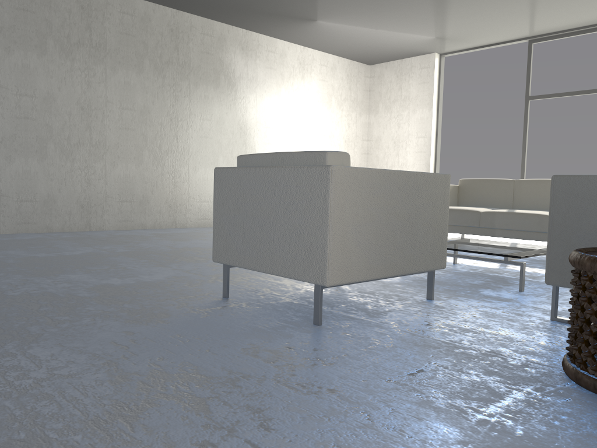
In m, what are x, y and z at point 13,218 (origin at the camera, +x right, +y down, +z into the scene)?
(-2.70, -0.05, 4.90)

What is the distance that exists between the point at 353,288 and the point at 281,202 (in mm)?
846

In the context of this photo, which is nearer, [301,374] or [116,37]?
[301,374]

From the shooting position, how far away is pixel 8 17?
475 cm

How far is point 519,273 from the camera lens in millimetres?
3364

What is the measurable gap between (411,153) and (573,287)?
6421 millimetres

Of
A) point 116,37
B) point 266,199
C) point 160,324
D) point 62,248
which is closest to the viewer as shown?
point 160,324

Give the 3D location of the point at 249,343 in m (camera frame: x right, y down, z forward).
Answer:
(-0.16, 0.39, 1.68)

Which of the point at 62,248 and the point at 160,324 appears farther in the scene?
the point at 62,248

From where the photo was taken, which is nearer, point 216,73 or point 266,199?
point 266,199

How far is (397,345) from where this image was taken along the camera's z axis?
171cm

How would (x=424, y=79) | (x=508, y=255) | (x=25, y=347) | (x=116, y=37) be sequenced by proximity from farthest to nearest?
(x=424, y=79) → (x=116, y=37) → (x=508, y=255) → (x=25, y=347)

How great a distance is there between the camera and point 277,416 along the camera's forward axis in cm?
115

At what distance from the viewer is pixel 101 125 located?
5.40 meters

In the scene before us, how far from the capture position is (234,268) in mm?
3232

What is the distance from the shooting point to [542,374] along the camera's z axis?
4.84ft

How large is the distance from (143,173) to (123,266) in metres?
2.79

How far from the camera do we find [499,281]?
9.93ft

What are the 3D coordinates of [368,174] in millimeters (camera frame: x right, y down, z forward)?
(265, -190, 1967)

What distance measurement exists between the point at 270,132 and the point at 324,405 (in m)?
5.99

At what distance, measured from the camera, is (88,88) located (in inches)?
208

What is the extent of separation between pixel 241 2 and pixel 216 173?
12.9ft

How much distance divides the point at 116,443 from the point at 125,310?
43.8 inches
